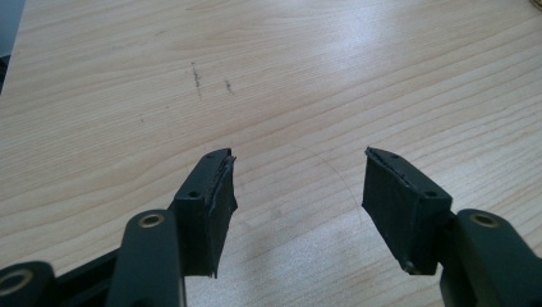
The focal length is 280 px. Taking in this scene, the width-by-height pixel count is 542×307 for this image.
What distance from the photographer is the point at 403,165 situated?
8.5 centimetres

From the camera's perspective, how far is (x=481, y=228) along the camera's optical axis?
6.3 centimetres

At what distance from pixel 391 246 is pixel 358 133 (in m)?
0.09

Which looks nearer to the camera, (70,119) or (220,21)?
(70,119)

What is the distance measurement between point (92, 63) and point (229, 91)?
0.420ft

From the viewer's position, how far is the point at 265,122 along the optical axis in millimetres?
178

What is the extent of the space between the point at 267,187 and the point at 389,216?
0.252 ft

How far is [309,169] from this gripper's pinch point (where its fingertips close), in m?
0.04

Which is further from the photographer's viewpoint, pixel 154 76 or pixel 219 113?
pixel 154 76

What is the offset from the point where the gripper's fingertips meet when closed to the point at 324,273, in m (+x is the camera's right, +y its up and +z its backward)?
(0.014, -0.047, -0.012)

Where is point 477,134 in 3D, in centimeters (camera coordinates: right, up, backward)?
(11.8, 1.1, -15.7)

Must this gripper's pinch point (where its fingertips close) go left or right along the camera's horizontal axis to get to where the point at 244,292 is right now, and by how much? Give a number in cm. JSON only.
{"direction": "left", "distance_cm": 2.2}

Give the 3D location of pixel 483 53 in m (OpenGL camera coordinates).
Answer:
(0.148, 0.070, -0.192)

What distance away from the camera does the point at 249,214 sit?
145 mm

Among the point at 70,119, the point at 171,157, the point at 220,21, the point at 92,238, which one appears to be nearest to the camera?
the point at 92,238

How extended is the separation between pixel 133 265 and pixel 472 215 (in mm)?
78

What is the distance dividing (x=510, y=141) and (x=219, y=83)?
0.18 metres

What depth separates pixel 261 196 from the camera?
0.15 meters

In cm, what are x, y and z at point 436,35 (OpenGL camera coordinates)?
(12.4, 8.9, -20.7)

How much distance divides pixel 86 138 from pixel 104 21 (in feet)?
0.48

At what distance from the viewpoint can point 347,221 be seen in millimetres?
138

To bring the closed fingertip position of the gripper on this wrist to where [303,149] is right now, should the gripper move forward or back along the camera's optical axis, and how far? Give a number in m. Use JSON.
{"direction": "forward", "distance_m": 0.050}

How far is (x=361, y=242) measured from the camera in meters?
0.13

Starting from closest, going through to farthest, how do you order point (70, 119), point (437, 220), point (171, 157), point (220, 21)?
point (437, 220) < point (171, 157) < point (70, 119) < point (220, 21)

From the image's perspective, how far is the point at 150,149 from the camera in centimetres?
17.5

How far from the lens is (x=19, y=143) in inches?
7.41
